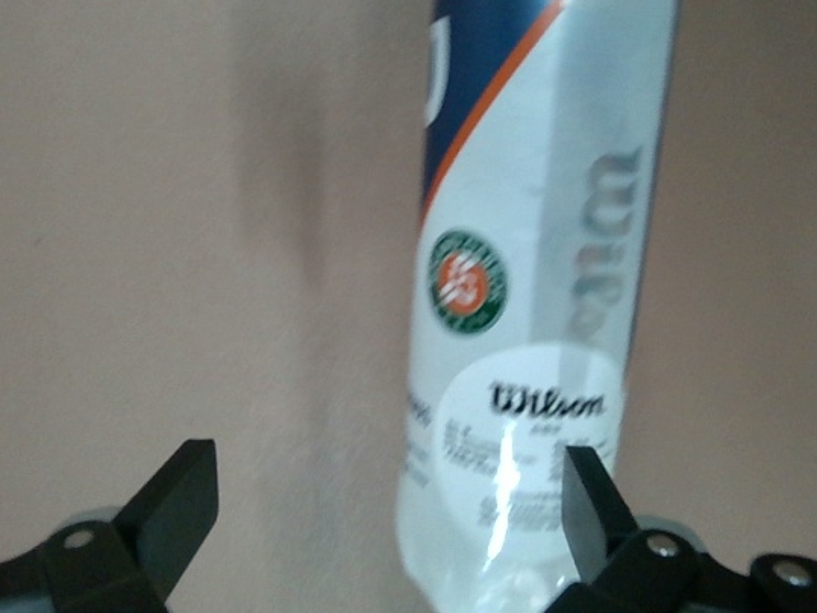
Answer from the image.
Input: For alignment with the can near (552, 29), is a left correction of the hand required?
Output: no
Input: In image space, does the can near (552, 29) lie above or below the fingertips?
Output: above
